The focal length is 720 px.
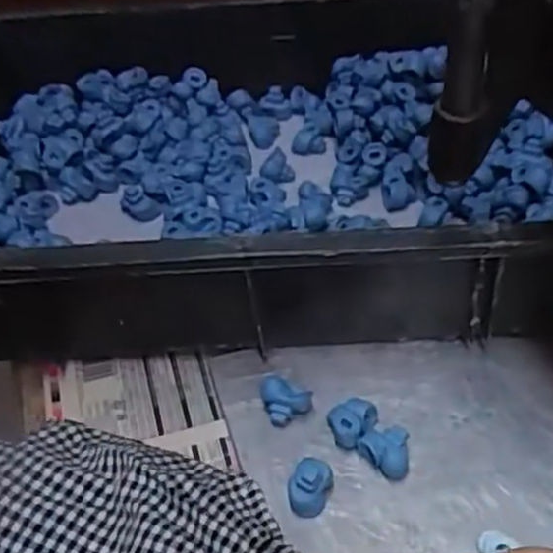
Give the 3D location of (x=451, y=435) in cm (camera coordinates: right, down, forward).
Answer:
(9.7, 8.8, 38.6)

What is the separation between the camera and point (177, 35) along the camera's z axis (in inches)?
24.48

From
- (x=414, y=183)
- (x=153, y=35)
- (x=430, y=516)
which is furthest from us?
(x=153, y=35)

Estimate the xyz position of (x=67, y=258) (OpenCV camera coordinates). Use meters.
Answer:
(-0.103, -0.007, 0.374)

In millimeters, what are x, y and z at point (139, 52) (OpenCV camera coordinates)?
(-116, -191, 662)

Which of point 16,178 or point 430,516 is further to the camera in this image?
point 16,178

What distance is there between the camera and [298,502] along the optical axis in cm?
35.0

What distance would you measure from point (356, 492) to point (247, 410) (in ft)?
0.271

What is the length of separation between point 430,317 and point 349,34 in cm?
28.0

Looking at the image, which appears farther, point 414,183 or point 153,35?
point 153,35

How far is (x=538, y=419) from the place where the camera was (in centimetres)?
38.7

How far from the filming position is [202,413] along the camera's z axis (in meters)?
0.425

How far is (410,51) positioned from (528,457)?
34.7cm

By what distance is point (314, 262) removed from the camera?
0.367 m

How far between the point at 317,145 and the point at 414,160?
3.76 inches

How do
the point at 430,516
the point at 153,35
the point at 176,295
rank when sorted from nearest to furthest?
the point at 430,516
the point at 176,295
the point at 153,35

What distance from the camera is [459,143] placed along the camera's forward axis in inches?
12.02

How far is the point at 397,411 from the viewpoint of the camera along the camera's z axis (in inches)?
15.72

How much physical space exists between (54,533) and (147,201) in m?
0.318

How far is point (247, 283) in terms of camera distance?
1.253 feet

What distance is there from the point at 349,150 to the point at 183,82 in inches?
6.09

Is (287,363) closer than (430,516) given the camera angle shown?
No

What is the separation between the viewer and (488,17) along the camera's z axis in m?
0.272
